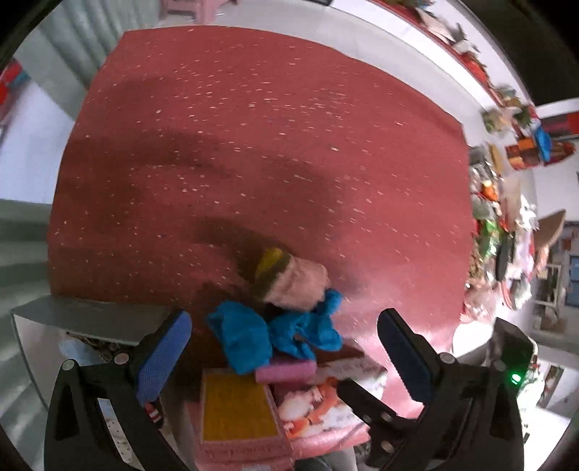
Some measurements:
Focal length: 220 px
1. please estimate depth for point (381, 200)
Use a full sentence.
The distance between the lens and point (381, 200) is 288 mm.
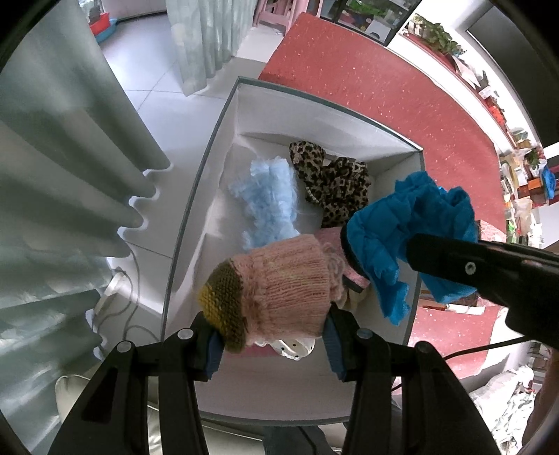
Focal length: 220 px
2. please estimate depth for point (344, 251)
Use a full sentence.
The distance between the lens and point (344, 251) is 183 mm.
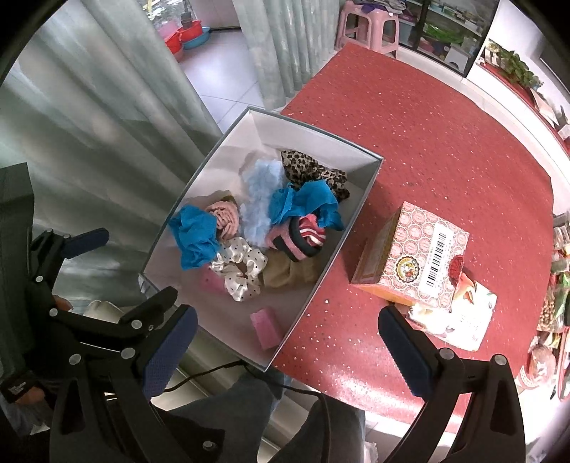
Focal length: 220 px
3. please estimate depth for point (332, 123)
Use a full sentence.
The distance between the lens and point (332, 123) is 351 mm.
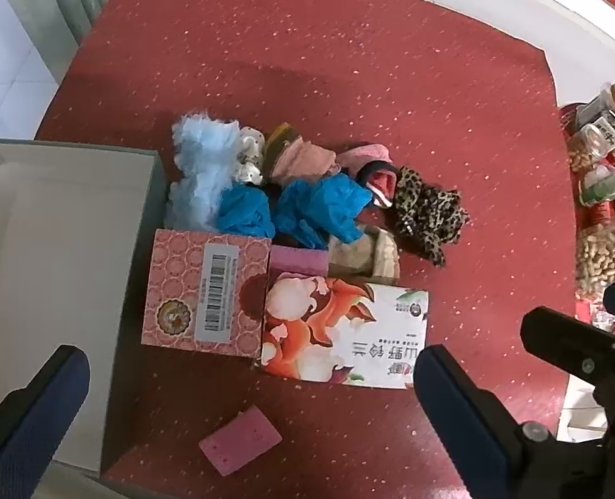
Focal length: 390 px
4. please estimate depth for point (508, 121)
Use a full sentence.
The distance between the lens and point (508, 121) is 494 mm.
